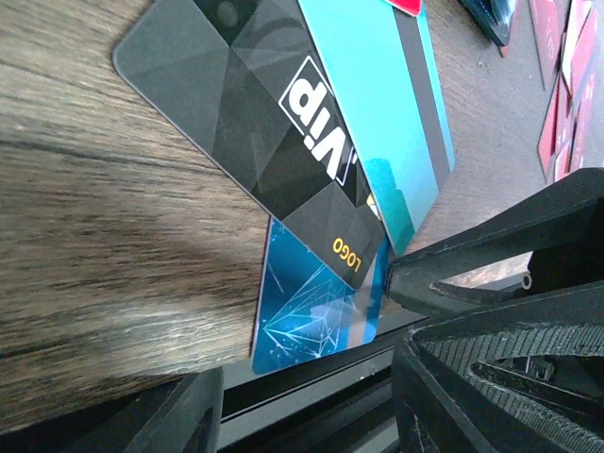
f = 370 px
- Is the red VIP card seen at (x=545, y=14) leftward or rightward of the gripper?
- right
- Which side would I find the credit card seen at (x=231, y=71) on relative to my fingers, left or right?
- left
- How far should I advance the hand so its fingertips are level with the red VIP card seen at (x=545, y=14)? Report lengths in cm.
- approx. 17.6cm
